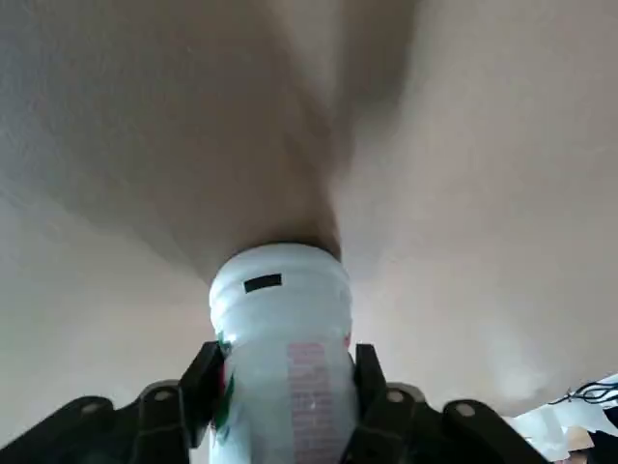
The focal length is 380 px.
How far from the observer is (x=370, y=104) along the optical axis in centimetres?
10.3

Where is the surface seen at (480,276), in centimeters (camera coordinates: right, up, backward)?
(9.3, -2.2, -20.5)

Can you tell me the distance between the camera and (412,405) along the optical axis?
10.1 cm

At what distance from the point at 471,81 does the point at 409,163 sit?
3.1 centimetres

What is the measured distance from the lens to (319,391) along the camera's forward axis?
120 mm

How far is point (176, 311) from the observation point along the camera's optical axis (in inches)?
7.35

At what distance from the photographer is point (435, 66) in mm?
96

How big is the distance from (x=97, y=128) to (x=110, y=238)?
4.9cm

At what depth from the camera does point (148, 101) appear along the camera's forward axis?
0.093 metres

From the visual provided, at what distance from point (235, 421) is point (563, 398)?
894 millimetres

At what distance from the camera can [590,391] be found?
0.752 m

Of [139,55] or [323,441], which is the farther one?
[323,441]

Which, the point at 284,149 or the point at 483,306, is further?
the point at 483,306

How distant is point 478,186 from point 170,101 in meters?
0.109

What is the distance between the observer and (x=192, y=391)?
0.112 m

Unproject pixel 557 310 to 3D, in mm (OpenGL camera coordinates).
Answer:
(182, -54, -274)

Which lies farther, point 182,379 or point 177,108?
point 182,379
